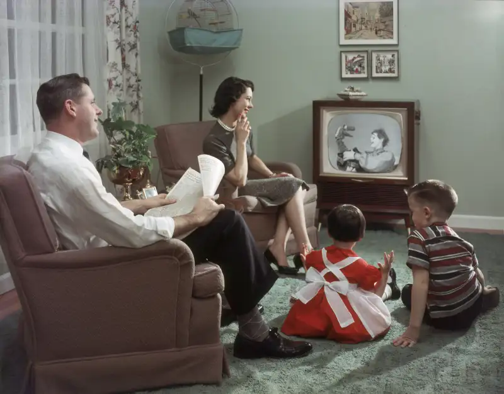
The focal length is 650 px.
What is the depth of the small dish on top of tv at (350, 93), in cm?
415.2
